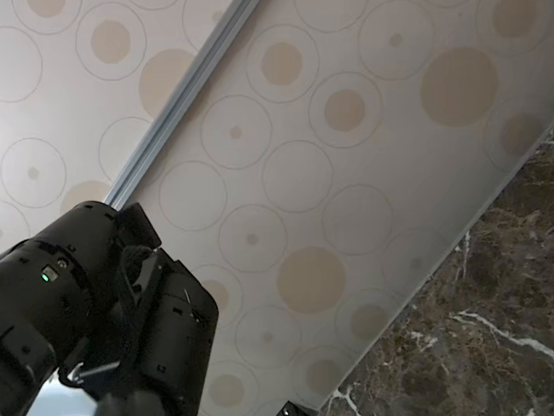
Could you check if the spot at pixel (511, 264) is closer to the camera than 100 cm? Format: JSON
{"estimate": true}
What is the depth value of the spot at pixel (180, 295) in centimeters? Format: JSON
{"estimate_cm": 29.1}
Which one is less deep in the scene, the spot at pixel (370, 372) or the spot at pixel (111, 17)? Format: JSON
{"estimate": "spot at pixel (111, 17)"}
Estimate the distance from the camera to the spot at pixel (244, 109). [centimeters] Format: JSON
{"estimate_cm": 72.2}
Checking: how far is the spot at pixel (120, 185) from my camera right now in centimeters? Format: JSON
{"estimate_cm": 69.4}
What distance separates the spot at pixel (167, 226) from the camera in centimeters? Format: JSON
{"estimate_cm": 74.8}
